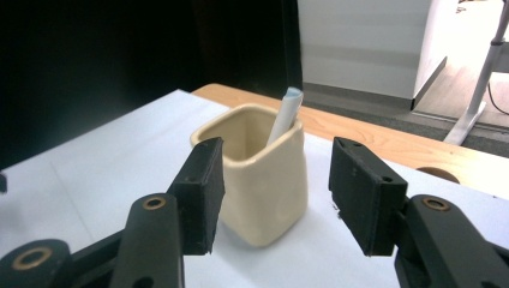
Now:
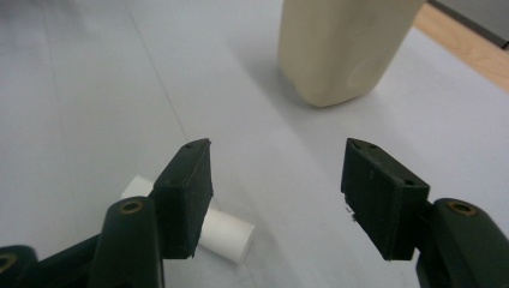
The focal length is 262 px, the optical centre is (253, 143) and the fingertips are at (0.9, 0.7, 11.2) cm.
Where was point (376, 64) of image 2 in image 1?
[294, 194]
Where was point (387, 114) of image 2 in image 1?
[328, 227]
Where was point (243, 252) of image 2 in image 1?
out of view
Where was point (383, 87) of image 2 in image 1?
[316, 201]
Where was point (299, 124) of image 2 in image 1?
[253, 269]
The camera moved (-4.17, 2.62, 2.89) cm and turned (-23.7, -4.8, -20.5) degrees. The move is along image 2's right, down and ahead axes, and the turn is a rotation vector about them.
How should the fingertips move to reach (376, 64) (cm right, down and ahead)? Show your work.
Match in image 1: (294, 194)
Lens distortion: small
With the camera's turn undone = (294, 194) rotated by (23.7, 4.8, 20.5) degrees = (315, 102)
Disparity in x = 315 - 376 = -61 px
Pixels from centre = 315 - 253 = 62 px
Depth = (focal length · move right - pixels from centre · move ahead) / disparity = (262 · (-4.17) - 62 · 2.89) / (-61) = (-1092.54 - 179.18) / (-61) = -1271.72 / (-61) = 20.8 cm
Right of the camera = (x - centre x) · depth / focal length = (376 - 253) · 20.8 / 262 = 9.8 cm
Down from the camera = (y - centre y) · depth / focal length = (64 - 143) · 20.8 / 262 = -6.3 cm
Offset = (right, down, depth) - fingertips = (9.8, -6.3, 20.8) - (0.9, 0.7, 11.2) = (8.9, -7.0, 9.6) cm
Is that point where the fingertips would close? no
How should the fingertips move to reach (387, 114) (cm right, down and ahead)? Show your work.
Match in image 1: (328, 227)
Lens distortion: small
With the camera's turn undone = (328, 227) rotated by (23.7, 4.8, 20.5) degrees = (332, 142)
Disparity in x = 332 - 387 = -55 px
Pixels from centre = 332 - 253 = 79 px
Depth = (focal length · move right - pixels from centre · move ahead) / disparity = (262 · (-4.17) - 79 · 2.89) / (-55) = (-1092.54 - 228.31) / (-55) = -1320.85 / (-55) = 24.0 cm
Right of the camera = (x - centre x) · depth / focal length = (387 - 253) · 24.0 / 262 = 12.3 cm
Down from the camera = (y - centre y) · depth / focal length = (114 - 143) · 24.0 / 262 = -2.7 cm
Offset = (right, down, depth) - fingertips = (12.3, -2.7, 24.0) - (0.9, 0.7, 11.2) = (11.4, -3.4, 12.8) cm
Is that point where the fingertips would close? no
